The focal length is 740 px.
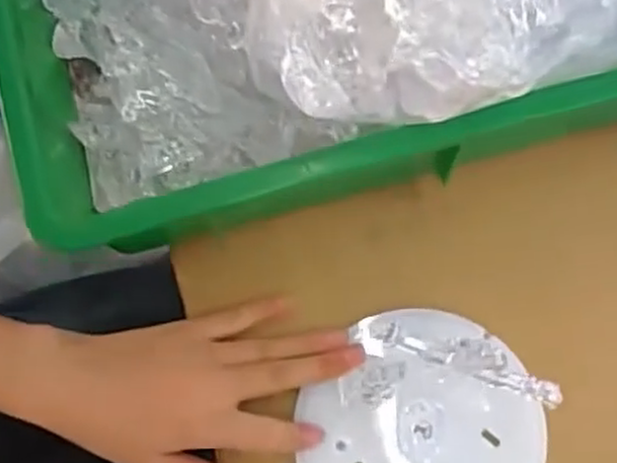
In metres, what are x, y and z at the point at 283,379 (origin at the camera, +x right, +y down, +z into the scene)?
(-0.013, 0.078, 0.384)

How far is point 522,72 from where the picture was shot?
30.2 cm

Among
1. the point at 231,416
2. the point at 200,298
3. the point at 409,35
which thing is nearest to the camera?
the point at 409,35

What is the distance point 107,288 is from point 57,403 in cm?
19.9

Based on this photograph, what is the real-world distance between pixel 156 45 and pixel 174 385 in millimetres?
178

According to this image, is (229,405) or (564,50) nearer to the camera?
(564,50)

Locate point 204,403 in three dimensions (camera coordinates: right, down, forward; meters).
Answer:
(-0.052, 0.086, 0.364)

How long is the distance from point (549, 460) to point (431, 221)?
0.481 ft

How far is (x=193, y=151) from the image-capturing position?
0.40m

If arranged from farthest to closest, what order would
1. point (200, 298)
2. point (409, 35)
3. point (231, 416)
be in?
1. point (200, 298)
2. point (231, 416)
3. point (409, 35)

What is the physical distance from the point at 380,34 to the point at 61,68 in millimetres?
229

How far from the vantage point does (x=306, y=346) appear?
39.5cm

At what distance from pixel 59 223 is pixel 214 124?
0.10m

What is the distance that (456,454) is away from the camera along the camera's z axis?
38.5cm

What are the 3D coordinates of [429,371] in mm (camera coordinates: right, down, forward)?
(63, 74, 381)

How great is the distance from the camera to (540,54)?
309mm

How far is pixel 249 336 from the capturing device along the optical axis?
397 millimetres

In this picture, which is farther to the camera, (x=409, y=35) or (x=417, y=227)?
(x=417, y=227)

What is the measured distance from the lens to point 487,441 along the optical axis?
38.6cm

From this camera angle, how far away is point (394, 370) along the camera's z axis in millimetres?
384

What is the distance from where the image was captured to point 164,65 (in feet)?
1.29

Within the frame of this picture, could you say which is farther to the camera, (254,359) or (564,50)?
(254,359)

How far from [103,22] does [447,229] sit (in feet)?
0.76
